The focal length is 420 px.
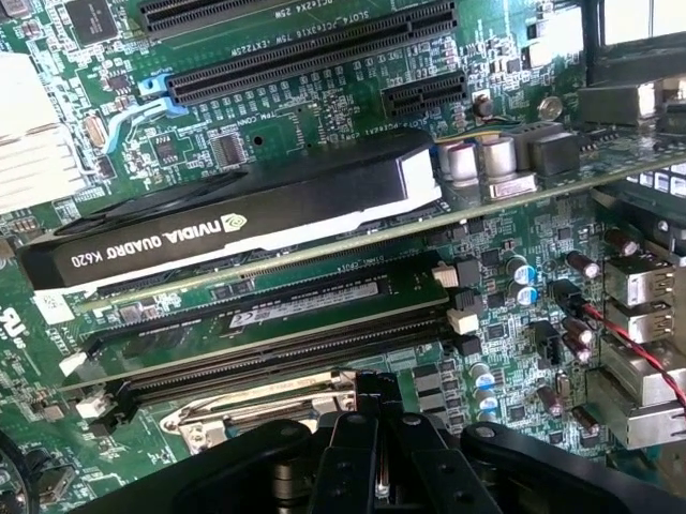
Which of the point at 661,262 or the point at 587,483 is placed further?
the point at 661,262

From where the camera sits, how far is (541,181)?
0.274 feet

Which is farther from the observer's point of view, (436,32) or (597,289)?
(597,289)

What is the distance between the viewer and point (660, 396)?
0.15 metres

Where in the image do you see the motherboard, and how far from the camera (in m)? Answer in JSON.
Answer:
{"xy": [321, 118], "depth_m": 0.142}

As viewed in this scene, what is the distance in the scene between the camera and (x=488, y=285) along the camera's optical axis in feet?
0.55

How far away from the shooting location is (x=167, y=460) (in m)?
0.20

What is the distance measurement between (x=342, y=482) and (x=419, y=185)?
0.188ft

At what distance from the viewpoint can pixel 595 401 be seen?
0.18 m

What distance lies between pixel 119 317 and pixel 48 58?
9.4cm

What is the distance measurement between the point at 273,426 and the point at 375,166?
0.222 ft

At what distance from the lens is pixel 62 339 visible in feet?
0.56

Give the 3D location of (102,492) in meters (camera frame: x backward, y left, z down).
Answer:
(-0.204, 0.117, 0.113)

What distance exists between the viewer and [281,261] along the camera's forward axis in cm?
8.3

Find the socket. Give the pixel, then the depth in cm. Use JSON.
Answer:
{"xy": [268, 405], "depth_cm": 18.1}

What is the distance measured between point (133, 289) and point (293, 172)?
41mm

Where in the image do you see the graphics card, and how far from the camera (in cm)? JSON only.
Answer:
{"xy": [236, 218], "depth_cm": 8.1}

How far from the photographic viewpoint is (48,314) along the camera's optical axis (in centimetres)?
16.7

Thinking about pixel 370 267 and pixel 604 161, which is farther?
pixel 370 267

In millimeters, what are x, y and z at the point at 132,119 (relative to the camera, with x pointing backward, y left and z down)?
(-127, 64, -43)
